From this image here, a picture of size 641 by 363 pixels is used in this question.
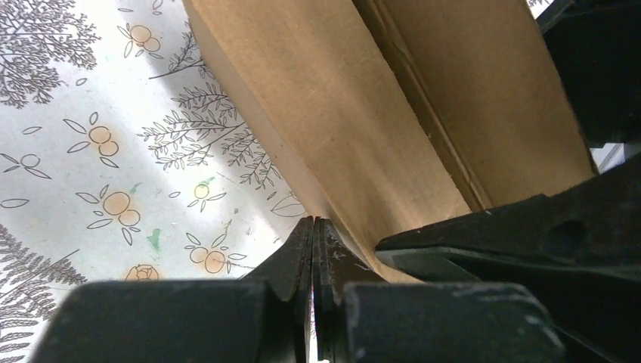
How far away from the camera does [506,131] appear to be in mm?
131

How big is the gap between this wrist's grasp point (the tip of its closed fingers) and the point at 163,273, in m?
0.095

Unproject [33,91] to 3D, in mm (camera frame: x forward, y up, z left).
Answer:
(158, 46, 141)

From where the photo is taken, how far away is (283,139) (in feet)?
0.386

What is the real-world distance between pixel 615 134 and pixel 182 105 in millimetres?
208

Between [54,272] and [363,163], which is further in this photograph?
[54,272]

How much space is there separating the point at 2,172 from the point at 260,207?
4.91 inches

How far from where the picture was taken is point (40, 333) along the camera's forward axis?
6.04 inches

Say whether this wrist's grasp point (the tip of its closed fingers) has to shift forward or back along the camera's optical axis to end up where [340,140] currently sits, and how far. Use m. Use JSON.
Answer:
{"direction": "back", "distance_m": 0.027}

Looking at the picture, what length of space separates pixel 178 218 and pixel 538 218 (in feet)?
0.564

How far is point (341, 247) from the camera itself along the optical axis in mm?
103

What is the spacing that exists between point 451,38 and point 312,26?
0.054 m

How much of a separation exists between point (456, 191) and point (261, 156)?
0.119 m

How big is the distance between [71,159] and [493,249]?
19.0 cm

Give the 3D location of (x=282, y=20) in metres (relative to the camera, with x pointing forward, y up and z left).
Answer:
(0.113, 0.058, 0.014)

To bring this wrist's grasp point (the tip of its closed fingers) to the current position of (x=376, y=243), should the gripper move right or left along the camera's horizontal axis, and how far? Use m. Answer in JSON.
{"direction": "right", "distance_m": 0.024}

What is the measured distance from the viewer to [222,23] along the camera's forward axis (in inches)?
4.26

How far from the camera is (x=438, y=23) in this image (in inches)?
4.88

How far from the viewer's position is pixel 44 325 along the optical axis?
154 millimetres

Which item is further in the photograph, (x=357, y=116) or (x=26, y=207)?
(x=26, y=207)

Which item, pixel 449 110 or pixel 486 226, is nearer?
pixel 486 226

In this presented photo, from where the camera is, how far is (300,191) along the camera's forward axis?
0.177 m

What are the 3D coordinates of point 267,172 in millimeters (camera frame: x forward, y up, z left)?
(207, 8, 35)

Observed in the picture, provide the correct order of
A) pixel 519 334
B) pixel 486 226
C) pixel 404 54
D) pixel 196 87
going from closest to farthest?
1. pixel 519 334
2. pixel 486 226
3. pixel 404 54
4. pixel 196 87

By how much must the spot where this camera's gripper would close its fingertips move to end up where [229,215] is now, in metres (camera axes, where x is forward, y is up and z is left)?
(0.046, 0.001, 0.054)

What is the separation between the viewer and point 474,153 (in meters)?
0.143

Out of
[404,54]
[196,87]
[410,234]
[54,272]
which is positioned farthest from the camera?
[196,87]
